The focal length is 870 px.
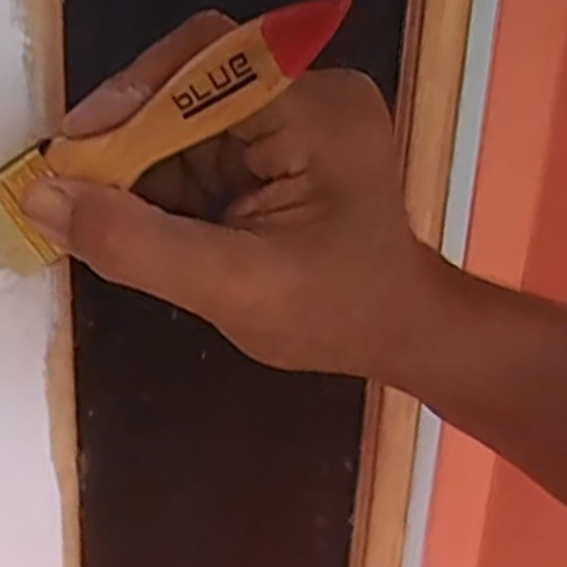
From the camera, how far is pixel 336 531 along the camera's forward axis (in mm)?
630

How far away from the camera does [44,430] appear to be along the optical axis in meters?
0.359

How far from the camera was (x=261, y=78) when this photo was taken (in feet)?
0.721

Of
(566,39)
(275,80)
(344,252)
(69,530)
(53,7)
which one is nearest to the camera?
(275,80)

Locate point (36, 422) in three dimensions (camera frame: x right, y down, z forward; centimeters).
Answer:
(-9.9, 5.6, 35.6)

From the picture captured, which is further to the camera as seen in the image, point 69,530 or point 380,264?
point 69,530

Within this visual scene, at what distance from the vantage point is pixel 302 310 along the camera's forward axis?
0.833 feet

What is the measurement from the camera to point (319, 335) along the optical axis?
0.261 metres

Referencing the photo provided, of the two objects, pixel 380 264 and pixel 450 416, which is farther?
pixel 450 416

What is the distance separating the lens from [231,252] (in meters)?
0.248

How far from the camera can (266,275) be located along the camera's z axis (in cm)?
24.7

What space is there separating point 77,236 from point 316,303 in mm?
70

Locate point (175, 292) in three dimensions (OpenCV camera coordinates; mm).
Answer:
(-31, 3, 252)

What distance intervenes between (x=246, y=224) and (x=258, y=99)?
1.62 inches

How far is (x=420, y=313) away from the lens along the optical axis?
0.940 ft

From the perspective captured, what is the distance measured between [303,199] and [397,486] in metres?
0.448

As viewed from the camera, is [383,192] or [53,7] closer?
[383,192]

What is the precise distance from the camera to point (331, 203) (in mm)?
241

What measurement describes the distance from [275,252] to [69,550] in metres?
0.211

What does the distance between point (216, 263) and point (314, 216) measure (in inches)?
1.21

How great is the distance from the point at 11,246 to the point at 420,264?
13.2cm

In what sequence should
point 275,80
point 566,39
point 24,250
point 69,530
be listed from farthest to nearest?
1. point 566,39
2. point 69,530
3. point 24,250
4. point 275,80

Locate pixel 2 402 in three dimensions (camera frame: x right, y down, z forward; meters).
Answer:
(-0.107, 0.045, 0.339)
